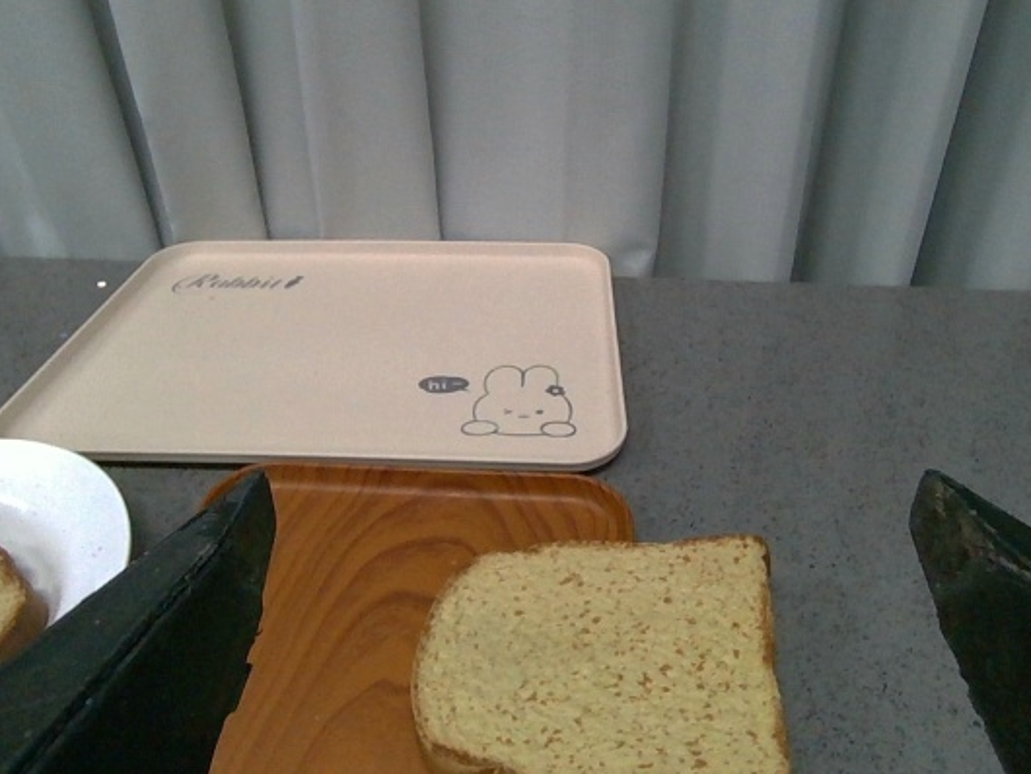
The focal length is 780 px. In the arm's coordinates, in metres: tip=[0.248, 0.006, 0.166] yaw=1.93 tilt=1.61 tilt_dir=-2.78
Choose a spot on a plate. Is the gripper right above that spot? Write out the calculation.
Plate: at (53, 510)
Going straight down, the gripper lands: below the picture
Error right in the picture ≈ -0.244 m
Error up in the picture ≈ 0.211 m
Picture right, in the arm's axes = (cos(yaw), sin(yaw)) = (cos(1.93), sin(1.93)) = (-0.352, 0.936)
Picture up, in the arm's axes = (-sin(yaw), cos(yaw)) = (-0.936, -0.352)
Move = error right × picture right + error up × picture up = -0.244 × (-0.352, 0.936) + 0.211 × (-0.936, -0.352) = (-0.112, -0.303) m
Target = tip + move = (0.248, 0.006) + (-0.112, -0.303) = (0.136, -0.297) m
Length of the move = √((-0.112)² + (-0.303)²) = 0.323 m
Lined up (within 0.02 m)? 0.323 ≥ 0.02, so no
